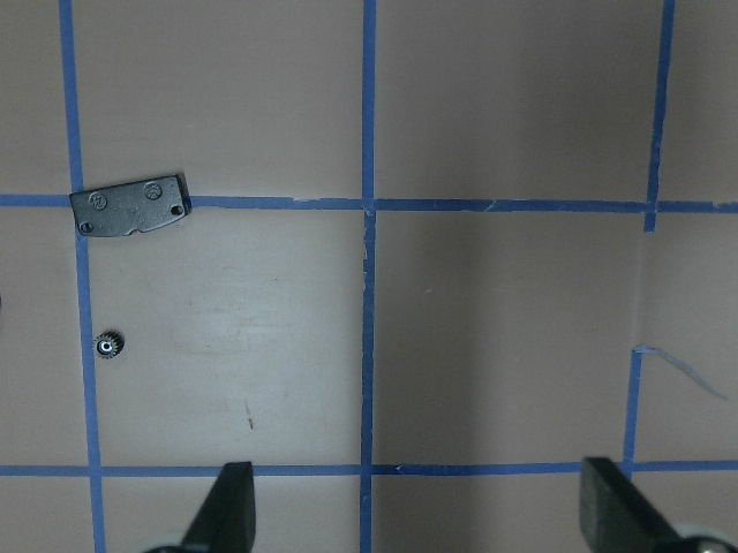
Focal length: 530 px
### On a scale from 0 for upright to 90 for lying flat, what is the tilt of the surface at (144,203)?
approx. 88 deg

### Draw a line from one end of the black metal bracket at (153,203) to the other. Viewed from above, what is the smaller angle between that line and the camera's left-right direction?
approx. 11 deg

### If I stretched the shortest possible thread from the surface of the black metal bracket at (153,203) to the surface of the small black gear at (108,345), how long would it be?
approx. 82 mm

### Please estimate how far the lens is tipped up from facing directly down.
approx. 9 deg

